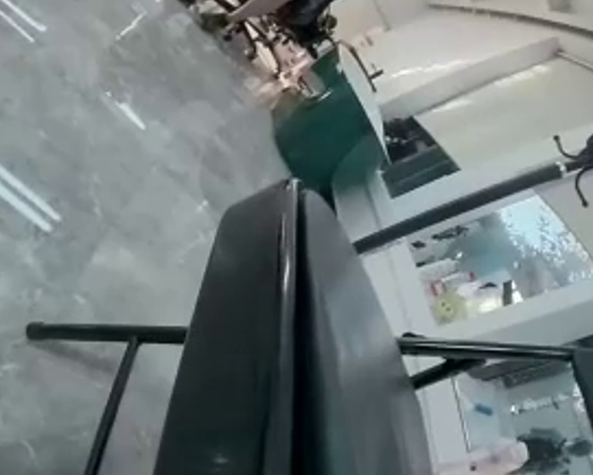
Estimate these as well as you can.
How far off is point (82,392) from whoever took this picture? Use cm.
Around 38.6 cm.

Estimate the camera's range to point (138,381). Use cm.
Around 48.2 cm.

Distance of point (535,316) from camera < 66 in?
Yep.

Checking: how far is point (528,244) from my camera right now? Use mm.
Around 1766 mm.

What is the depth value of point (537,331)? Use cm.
Around 108.1 cm.

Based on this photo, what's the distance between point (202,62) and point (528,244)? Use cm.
Around 196.8 cm.

